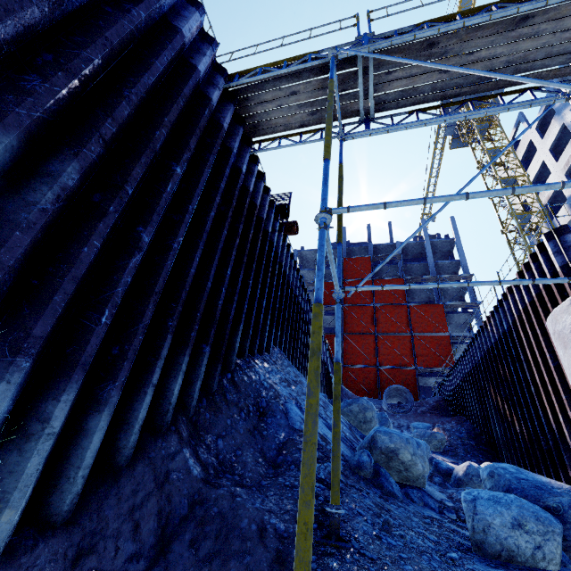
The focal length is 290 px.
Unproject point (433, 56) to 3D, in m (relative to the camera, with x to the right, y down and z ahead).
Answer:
(2.76, -4.27, 5.33)

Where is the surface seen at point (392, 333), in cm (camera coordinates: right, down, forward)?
(1267, 567, 3394)

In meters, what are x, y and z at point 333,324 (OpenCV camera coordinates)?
(7.04, 5.72, 42.09)

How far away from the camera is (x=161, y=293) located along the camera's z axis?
385 centimetres

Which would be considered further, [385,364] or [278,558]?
[385,364]

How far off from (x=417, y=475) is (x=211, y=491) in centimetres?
365

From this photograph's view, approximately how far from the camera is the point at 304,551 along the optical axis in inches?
60.3

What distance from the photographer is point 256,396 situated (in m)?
5.30

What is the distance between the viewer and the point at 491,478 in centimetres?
413

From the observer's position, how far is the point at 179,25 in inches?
175

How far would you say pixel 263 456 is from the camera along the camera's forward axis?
4160mm

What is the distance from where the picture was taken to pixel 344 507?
3242 mm

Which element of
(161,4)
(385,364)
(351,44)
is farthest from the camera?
(385,364)

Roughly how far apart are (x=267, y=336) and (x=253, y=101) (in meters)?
5.69

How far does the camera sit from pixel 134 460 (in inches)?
124

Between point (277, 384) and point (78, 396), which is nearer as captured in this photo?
point (78, 396)

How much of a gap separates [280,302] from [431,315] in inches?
1205

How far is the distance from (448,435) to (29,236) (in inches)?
685

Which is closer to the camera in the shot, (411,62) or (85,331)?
(85,331)

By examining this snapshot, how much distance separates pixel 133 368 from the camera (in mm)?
3408

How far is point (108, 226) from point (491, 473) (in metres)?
6.03

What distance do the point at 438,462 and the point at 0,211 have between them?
10.9m

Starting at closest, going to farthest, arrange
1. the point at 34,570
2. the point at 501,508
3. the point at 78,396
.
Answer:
1. the point at 34,570
2. the point at 78,396
3. the point at 501,508
